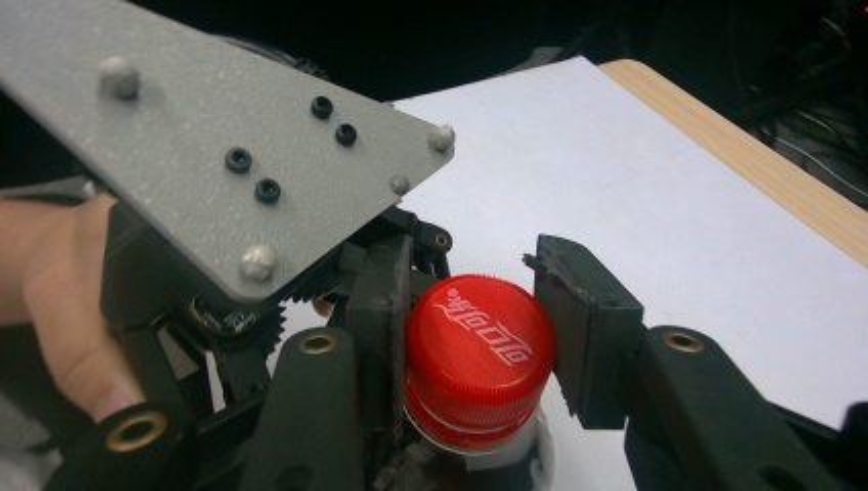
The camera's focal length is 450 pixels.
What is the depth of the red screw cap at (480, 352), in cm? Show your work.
True size ≈ 4.3 cm
Edges: (477, 455), (483, 275)
Size in pixels = √((483 - 477)² + (455 - 275)²) = 180 px
Depth = focal length × true size / size in pixels = 450 × 4.3 / 180 = 10.8 cm
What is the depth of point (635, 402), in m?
0.089
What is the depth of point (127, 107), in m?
0.062
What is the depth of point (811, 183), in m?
0.437
